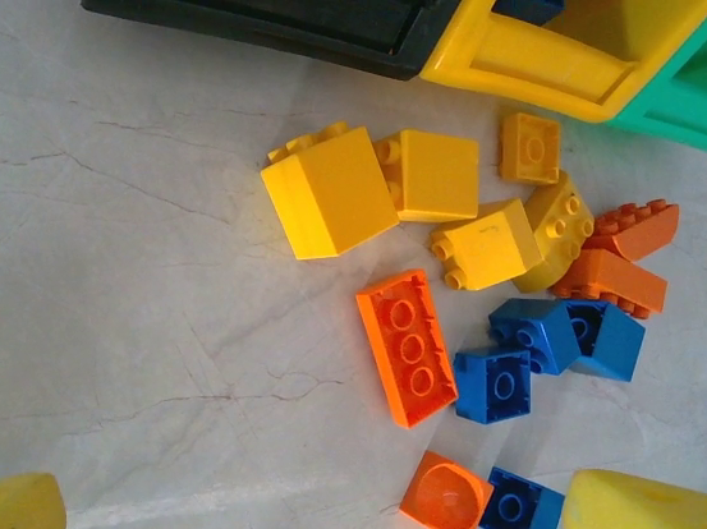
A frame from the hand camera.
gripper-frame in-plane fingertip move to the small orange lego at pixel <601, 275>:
14.7 cm to the right, then 2.3 cm down
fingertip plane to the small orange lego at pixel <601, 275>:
16.5 cm
